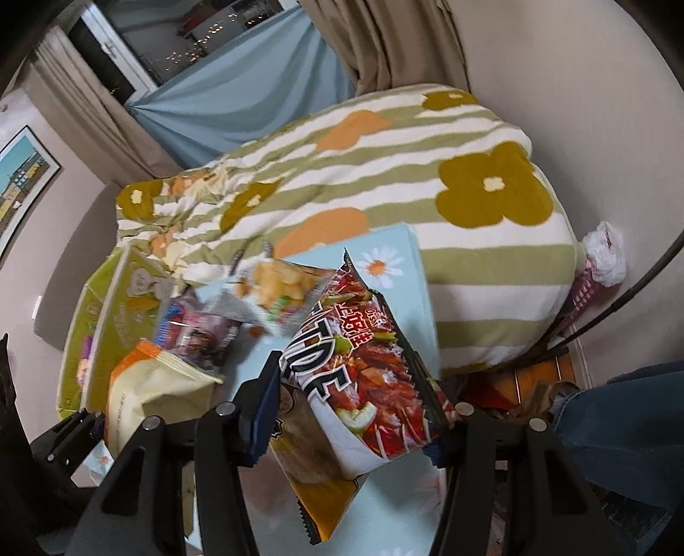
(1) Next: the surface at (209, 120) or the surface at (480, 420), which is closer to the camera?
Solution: the surface at (480, 420)
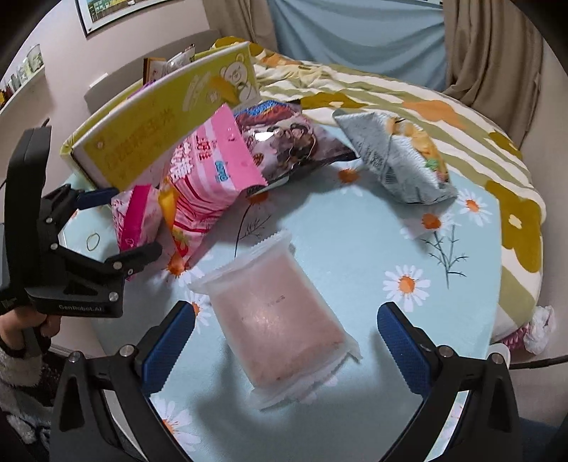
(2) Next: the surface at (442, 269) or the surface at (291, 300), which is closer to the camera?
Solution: the surface at (291, 300)
